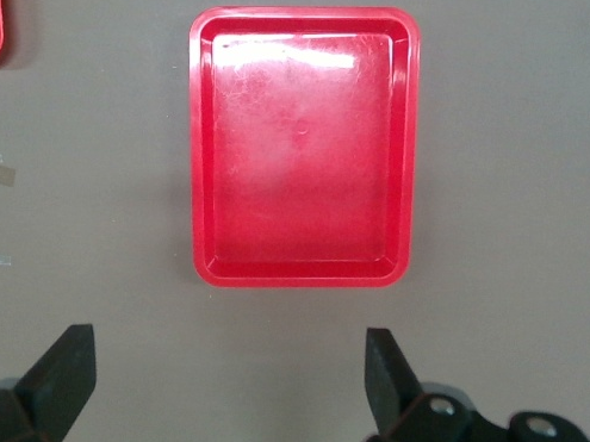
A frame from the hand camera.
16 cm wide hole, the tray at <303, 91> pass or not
No.
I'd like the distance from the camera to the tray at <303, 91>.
22.1 in.
